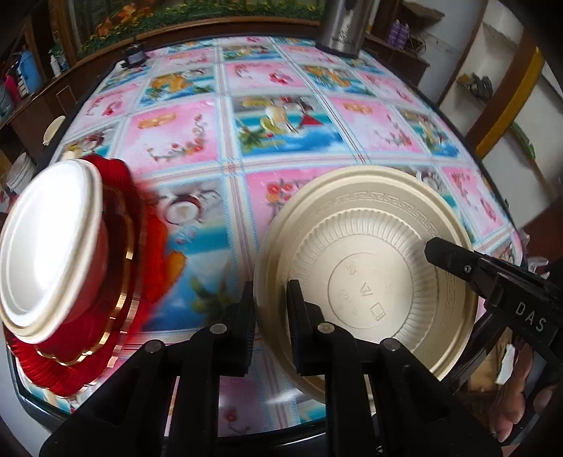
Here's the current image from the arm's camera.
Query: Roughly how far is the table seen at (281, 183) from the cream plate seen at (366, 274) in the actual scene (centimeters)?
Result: about 10.8 cm
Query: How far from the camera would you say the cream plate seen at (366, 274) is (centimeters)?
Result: about 14.1 cm
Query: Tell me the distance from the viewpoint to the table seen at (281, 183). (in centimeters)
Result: about 19.4 cm
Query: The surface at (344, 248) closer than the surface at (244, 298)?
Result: nope
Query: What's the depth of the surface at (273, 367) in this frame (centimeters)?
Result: about 12.4 cm
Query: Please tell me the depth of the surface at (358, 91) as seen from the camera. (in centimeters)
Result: about 31.0 cm
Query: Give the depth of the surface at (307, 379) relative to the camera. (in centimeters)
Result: about 8.7 cm
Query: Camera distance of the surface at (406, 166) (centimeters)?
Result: about 22.8 cm
